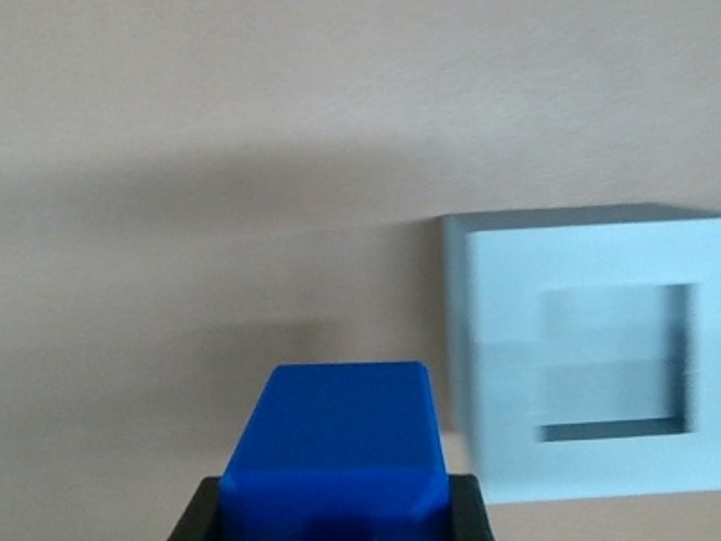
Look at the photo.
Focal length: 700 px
Input: what is distance of the brown counter near (166, 38) to the camera
Output: 28.4 cm
Input: what is distance of the surface at (154, 455) to the camera
Output: 31.1 cm
Input: what is distance of the surface at (350, 42) to the camera
Output: 28.3 cm
